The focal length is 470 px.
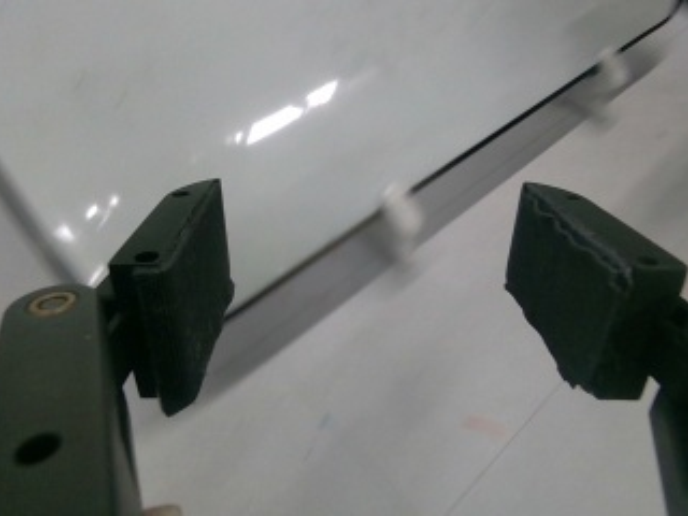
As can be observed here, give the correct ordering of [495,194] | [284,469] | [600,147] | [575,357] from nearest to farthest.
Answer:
[575,357] → [284,469] → [495,194] → [600,147]

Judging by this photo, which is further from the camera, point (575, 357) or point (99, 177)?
point (99, 177)

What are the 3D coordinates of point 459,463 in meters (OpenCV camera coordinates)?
(0.040, 0.071, 0.161)

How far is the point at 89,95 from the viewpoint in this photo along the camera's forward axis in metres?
0.15

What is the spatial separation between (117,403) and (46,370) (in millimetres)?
10

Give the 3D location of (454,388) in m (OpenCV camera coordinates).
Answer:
(0.042, 0.050, 0.178)

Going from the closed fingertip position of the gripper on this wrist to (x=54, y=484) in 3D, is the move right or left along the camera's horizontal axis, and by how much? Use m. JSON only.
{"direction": "left", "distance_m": 0.034}

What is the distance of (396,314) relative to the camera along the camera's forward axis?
0.20 metres

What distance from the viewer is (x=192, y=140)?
6.43 inches

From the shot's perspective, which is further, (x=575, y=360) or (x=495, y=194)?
(x=495, y=194)

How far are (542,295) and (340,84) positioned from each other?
0.424 ft

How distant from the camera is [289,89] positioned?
181mm

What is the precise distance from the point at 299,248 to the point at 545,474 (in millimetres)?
117

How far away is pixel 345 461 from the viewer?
0.528 feet

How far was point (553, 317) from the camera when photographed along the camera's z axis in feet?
0.31

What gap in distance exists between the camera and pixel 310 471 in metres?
0.16

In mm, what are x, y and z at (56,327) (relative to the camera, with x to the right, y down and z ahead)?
(-43, 10, 69)

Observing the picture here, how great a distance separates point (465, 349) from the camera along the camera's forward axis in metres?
0.19

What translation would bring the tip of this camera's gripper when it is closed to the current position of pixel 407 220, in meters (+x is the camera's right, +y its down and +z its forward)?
(0.022, -0.011, 0.084)

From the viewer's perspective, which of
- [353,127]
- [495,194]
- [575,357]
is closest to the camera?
[575,357]

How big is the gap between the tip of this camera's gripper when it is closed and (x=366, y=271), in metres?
0.10

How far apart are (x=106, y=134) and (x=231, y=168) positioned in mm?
41

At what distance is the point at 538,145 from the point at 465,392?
0.530ft

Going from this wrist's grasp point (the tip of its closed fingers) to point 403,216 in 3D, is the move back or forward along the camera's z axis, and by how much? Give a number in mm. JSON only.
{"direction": "forward", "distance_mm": 84}

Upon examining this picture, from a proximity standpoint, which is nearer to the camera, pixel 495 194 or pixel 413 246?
pixel 413 246

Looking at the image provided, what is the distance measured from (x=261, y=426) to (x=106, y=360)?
0.11m

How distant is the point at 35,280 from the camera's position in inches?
8.24
